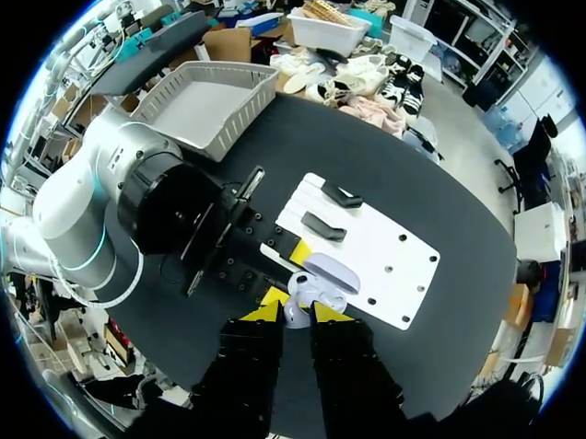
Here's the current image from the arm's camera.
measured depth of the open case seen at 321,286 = 13.9cm
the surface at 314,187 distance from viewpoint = 32.5cm
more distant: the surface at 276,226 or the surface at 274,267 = the surface at 274,267
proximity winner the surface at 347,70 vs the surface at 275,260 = the surface at 275,260
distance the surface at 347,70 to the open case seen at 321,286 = 88.1cm
